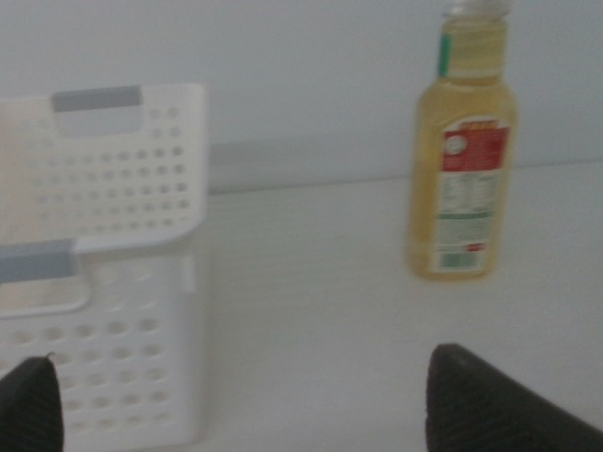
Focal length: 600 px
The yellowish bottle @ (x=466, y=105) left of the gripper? no
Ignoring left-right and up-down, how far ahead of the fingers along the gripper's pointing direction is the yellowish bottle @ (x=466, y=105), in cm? around 29.6 cm
